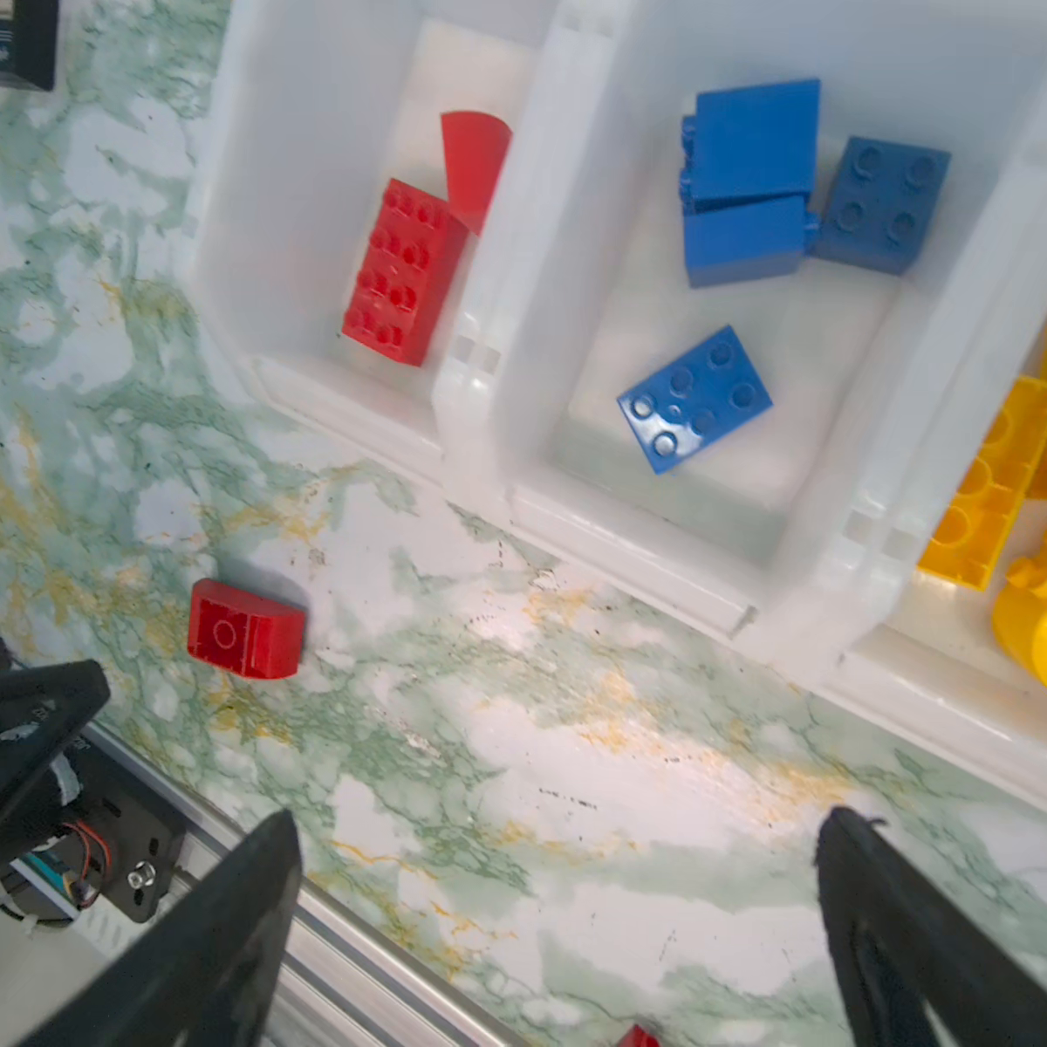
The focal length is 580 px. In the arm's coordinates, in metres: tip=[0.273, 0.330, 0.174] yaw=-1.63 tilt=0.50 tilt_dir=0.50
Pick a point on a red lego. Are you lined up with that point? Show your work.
Red lego: pixel (419, 237)
Where the gripper would land: (655, 618)
Gap right in the image ≈ -0.095 m
Gap up in the image ≈ 0.150 m
Image right, in the arm's axes = (cos(yaw), sin(yaw)) = (cos(-1.63), sin(-1.63)) = (-0.059, -0.998)
Image up, in the arm's axes = (-sin(yaw), cos(yaw)) = (0.998, -0.059)
Move = gap right × image right + gap up × image up = -0.095 × (-0.059, -0.998) + 0.150 × (0.998, -0.059) = (0.155, 0.086) m
Target = tip + move = (0.273, 0.330) + (0.155, 0.086) = (0.428, 0.416) m
Distance to move = √(0.155² + 0.086²) = 0.177 m
Lined up (within 0.02 m)? 0.177 ≥ 0.02, so no
